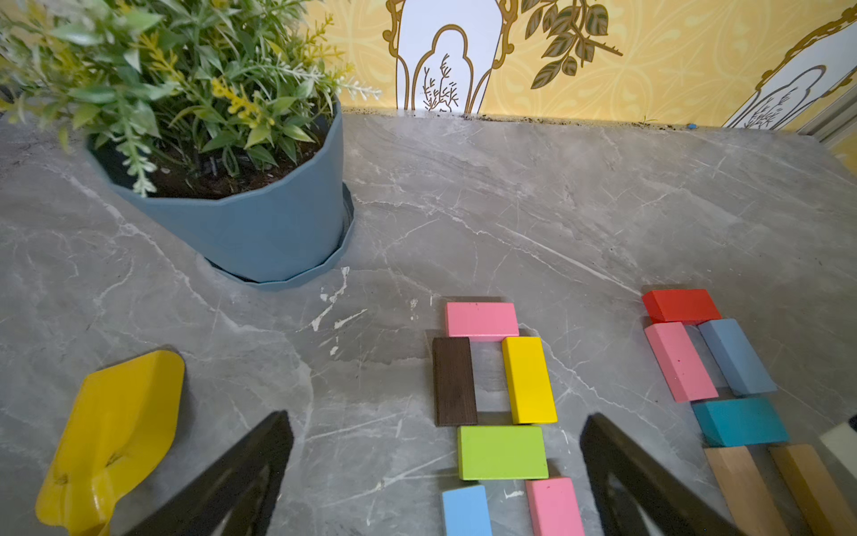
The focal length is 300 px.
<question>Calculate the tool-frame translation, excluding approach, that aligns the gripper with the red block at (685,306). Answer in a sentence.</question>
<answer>The gripper should go 9.5 inches to the right and 3.1 inches down.</answer>
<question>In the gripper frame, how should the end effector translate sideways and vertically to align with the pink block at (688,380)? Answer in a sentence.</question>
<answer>Move the gripper 8.5 inches to the right and 4.4 inches down.</answer>
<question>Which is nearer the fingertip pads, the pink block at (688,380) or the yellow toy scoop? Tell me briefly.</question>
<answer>It would be the yellow toy scoop.</answer>
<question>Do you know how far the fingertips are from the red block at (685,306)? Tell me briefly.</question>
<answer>roughly 12.1 inches</answer>
